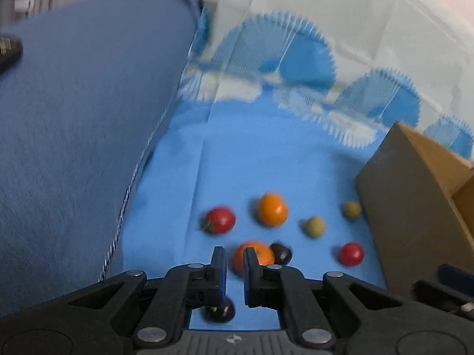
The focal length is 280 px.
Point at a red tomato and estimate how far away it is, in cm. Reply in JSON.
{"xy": [220, 220], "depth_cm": 29.0}
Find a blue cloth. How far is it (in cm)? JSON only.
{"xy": [263, 167], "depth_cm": 41.0}
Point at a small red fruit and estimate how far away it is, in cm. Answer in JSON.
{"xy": [350, 254], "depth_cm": 31.8}
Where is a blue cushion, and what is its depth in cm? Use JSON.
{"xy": [55, 141], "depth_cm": 12.7}
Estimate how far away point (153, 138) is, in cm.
34.1
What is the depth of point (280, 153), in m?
0.448
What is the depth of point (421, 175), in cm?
31.5
